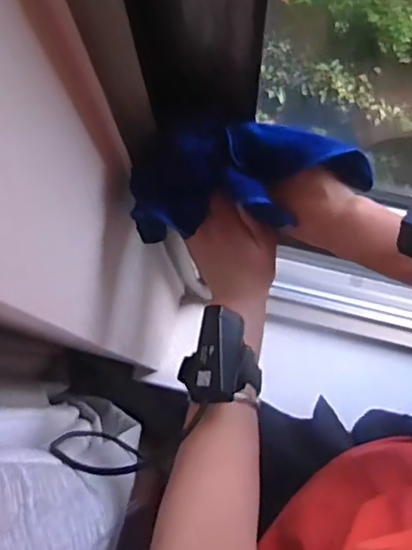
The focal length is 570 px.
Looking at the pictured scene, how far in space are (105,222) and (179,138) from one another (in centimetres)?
11.4

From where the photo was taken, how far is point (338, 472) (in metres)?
0.501

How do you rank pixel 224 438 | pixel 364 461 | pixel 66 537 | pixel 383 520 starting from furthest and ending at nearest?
pixel 364 461, pixel 224 438, pixel 383 520, pixel 66 537

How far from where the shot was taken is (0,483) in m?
0.247

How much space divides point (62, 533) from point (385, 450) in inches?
10.90

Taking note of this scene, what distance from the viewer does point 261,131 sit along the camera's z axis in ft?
1.481

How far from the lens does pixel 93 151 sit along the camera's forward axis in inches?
16.61

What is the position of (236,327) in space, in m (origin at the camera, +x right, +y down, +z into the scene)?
(0.026, 0.040, 0.473)

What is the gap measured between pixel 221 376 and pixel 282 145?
18.8 centimetres

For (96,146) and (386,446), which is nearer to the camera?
(96,146)

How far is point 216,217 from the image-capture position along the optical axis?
0.512m

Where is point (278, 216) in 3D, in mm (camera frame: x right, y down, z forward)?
(66, -54, 504)

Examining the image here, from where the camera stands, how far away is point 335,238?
499 millimetres

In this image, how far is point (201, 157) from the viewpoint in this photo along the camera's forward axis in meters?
0.453

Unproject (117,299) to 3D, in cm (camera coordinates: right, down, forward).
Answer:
(-9.4, 2.2, 62.8)

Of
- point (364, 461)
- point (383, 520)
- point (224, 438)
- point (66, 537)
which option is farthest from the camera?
point (364, 461)

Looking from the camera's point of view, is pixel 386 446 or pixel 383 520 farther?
pixel 386 446

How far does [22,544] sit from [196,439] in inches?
7.69

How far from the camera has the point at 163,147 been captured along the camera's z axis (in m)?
0.437

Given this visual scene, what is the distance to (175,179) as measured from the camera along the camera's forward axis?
46.0 cm

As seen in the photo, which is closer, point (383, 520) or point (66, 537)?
point (66, 537)

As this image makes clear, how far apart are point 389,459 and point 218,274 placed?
20.9 cm

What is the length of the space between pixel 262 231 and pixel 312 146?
3.79 inches
